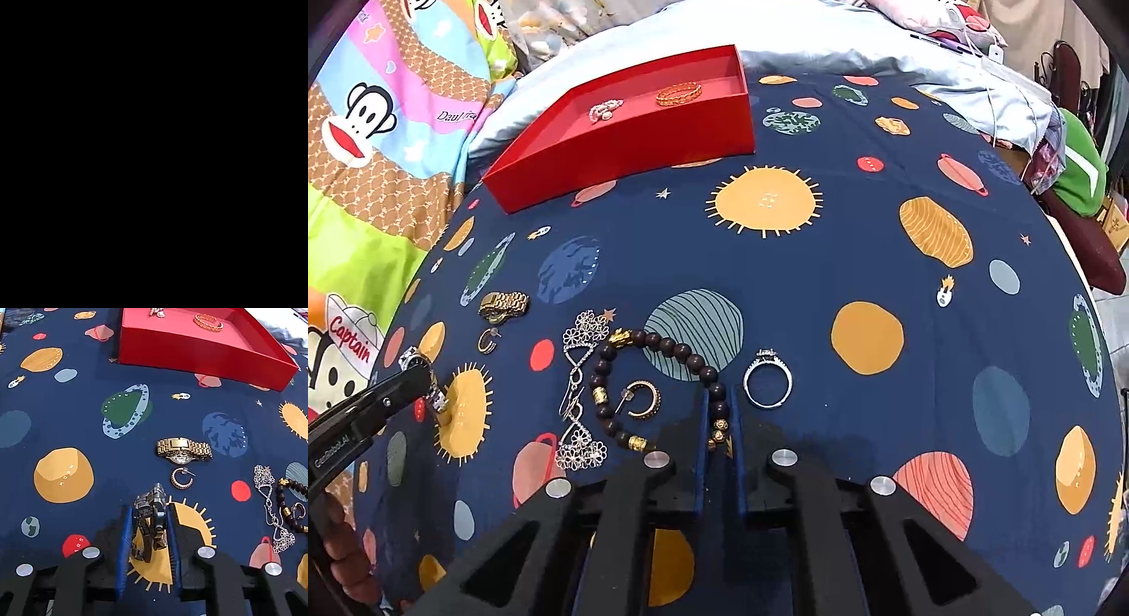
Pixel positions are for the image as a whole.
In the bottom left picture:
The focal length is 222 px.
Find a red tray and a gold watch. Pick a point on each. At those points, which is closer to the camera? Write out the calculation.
Red tray: pixel (205, 358), depth: about 23.4 cm
Gold watch: pixel (184, 449), depth: about 17.6 cm
Comparison: 17.6 < 23.4
Answer: gold watch
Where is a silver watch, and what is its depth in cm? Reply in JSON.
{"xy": [150, 521], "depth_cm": 11.4}
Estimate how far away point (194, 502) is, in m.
0.165
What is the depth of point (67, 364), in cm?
22.7
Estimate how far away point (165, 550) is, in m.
0.141
